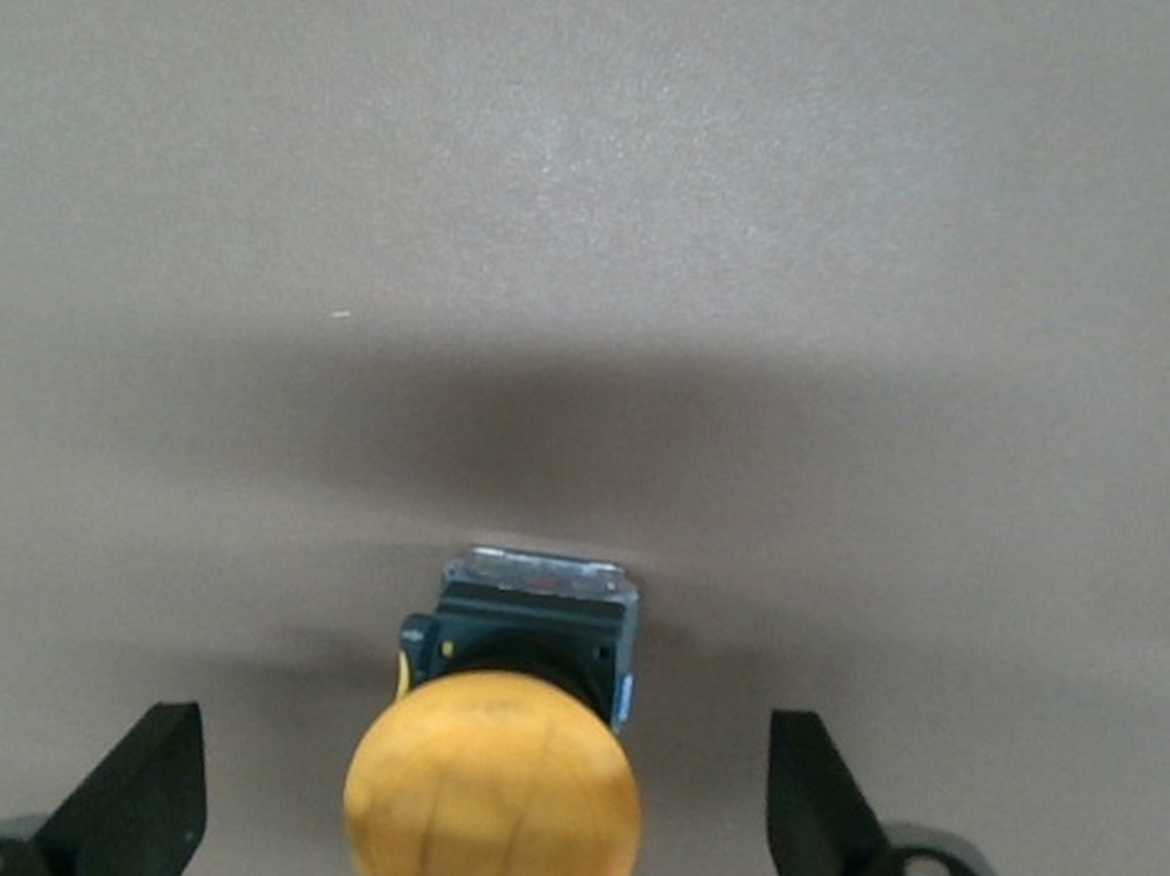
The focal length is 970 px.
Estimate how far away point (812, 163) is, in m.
0.189
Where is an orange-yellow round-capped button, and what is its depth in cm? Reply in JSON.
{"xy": [489, 797], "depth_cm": 12.1}
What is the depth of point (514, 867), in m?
0.122
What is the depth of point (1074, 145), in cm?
18.6
